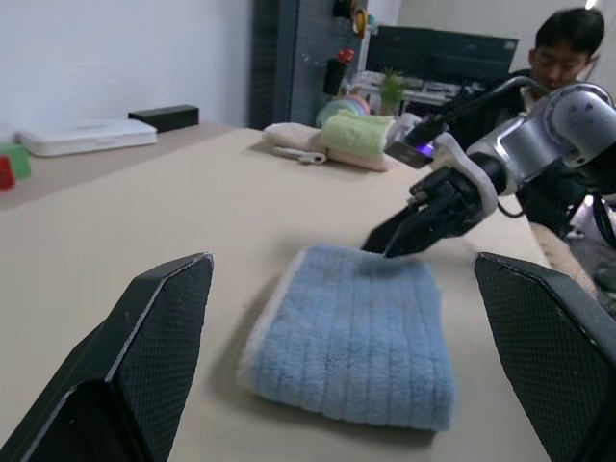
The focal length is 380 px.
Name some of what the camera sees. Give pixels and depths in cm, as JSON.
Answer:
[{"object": "person", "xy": [568, 39], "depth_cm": 100.8}]

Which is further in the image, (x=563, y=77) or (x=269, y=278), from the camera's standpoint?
(x=563, y=77)

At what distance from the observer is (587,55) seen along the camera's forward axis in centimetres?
101.9

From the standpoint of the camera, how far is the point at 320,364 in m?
0.22

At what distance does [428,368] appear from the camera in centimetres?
22.0

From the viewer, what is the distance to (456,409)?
0.769 ft

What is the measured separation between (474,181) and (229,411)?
0.26 metres

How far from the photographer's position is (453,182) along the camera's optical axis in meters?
0.33

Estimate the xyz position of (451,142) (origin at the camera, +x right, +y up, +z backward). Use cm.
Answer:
(12.8, 7.8, -33.7)

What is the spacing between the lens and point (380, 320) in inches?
10.14

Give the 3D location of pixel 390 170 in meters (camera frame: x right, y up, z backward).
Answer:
(0.152, 0.111, -0.701)

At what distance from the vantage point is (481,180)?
12.60 inches

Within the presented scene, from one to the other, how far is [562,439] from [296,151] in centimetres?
66.0

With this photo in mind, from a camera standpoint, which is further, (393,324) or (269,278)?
(269,278)

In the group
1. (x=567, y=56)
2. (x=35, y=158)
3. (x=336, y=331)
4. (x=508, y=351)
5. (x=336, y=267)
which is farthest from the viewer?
(x=567, y=56)

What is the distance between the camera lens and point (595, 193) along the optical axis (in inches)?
14.17

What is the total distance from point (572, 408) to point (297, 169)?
0.60 metres

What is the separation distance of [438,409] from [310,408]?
2.77 inches
